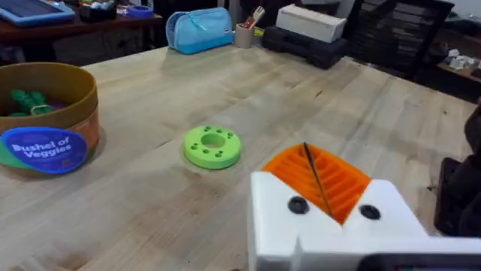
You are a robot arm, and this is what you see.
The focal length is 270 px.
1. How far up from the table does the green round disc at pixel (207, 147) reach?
24mm
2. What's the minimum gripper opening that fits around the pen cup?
60mm
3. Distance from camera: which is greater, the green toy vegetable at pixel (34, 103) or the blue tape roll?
The blue tape roll
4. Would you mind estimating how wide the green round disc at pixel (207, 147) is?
87mm
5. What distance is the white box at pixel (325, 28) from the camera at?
843mm
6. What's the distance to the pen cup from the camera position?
865mm
